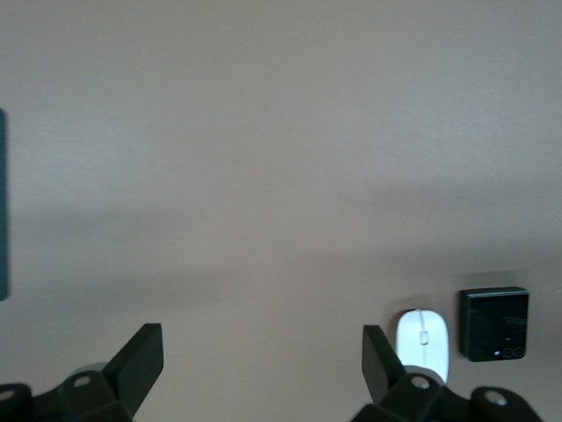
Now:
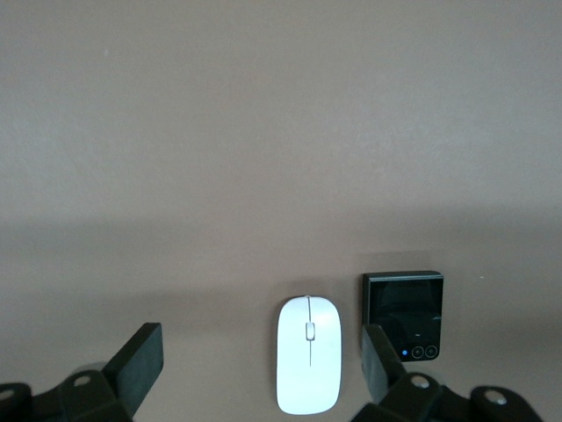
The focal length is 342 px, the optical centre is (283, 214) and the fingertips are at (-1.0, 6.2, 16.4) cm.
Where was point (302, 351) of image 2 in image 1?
[418, 353]
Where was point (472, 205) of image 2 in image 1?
[551, 233]
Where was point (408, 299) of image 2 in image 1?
[500, 311]
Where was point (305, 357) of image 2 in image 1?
[420, 357]
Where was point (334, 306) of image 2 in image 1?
[440, 317]
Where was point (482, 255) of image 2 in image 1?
[560, 273]
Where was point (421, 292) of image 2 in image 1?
[510, 305]
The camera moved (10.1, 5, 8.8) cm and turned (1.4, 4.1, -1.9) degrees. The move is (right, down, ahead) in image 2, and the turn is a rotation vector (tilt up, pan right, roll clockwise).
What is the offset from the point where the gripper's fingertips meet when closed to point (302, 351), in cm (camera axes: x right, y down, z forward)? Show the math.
In image 1: (418, 353)
Lens distortion: small
With the camera's turn undone = (418, 353) rotated by (-1.4, -4.1, 1.9) degrees = (387, 363)
Disparity in x = 387 − 302 = 85 px
Pixels from centre = 387 − 283 = 104 px
Depth = (focal length × move right − pixels from centre × move ahead) / disparity = (342 × 10.1 − 104 × 8.8) / 85 = (3454.2 − 915.2) / 85 = 2539 / 85 = 29.9 cm
Right of the camera = (x − centre x) × depth / focal length = (302 − 283) × 29.9 / 342 = 1.7 cm
Down from the camera = (y − centre y) × depth / focal length = (351 − 214) × 29.9 / 342 = 12.0 cm
Offset = (right, down, depth) − fingertips = (1.7, 12.0, 29.9) − (-1.0, 6.2, 16.4) = (2.7, 5.8, 13.5) cm
Between the fingers? no
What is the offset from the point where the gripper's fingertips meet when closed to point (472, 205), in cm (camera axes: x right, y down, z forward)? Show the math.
In image 1: (551, 233)
Lens distortion: small
With the camera's turn undone = (551, 233) rotated by (-1.4, -4.1, 1.9) degrees = (513, 248)
Disparity in y = 248 − 205 = 43 px
Pixels from centre = 248 − 214 = 34 px
Depth = (focal length × move down − pixels from centre × move ahead) / disparity = (342 × 5 − 34 × 8.8) / 43 = (1710 − 299.2) / 43 = 1410.8 / 43 = 32.8 cm
Right of the camera ≈ 18.3 cm
Down from the camera ≈ -0.9 cm
Offset = (right, down, depth) − fingertips = (18.3, -0.9, 32.8) − (-1.0, 6.2, 16.4) = (19.3, -7.1, 16.4) cm
Between the fingers? no
